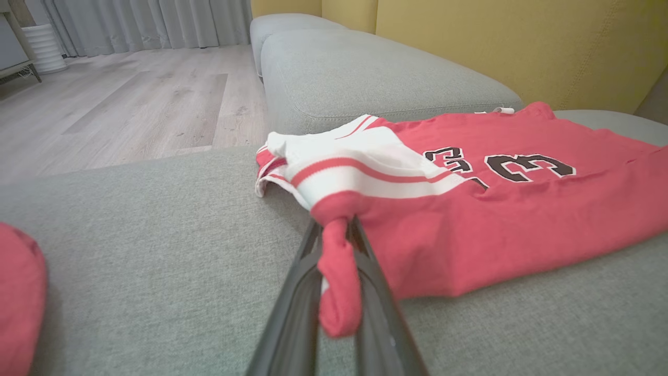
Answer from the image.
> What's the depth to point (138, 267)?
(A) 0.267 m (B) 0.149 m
(B)
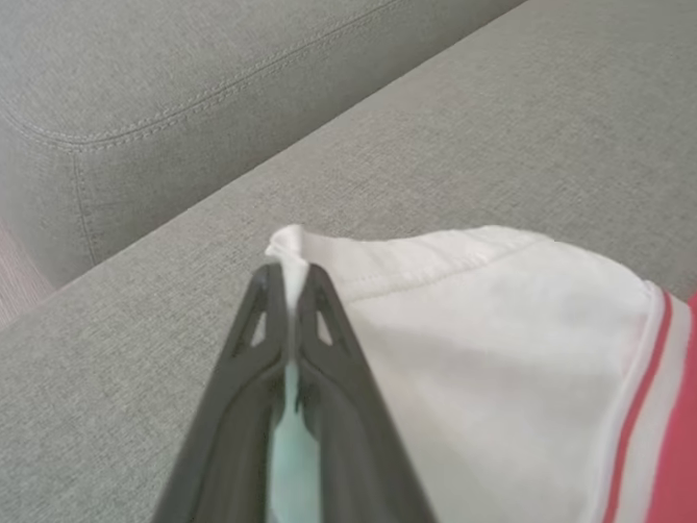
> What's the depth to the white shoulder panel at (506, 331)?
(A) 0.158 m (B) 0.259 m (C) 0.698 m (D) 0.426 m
(A)
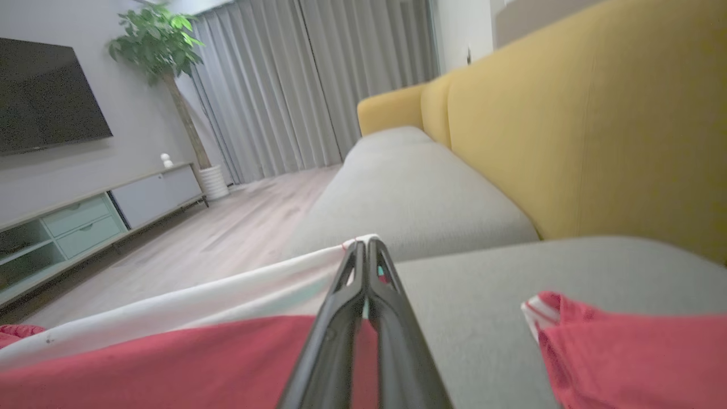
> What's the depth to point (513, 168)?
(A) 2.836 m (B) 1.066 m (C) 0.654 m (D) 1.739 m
(C)
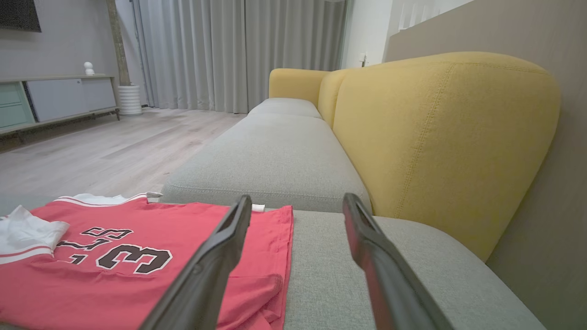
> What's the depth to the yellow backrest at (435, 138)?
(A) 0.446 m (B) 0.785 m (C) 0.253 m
(A)
